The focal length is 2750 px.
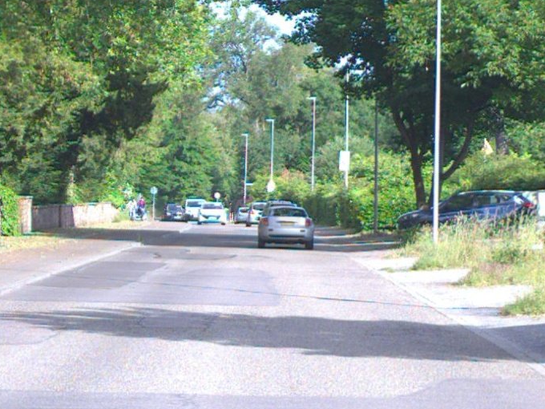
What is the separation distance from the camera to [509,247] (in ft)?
156

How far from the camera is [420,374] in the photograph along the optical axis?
873 inches

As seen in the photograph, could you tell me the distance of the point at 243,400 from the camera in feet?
62.2

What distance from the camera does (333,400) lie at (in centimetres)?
1922
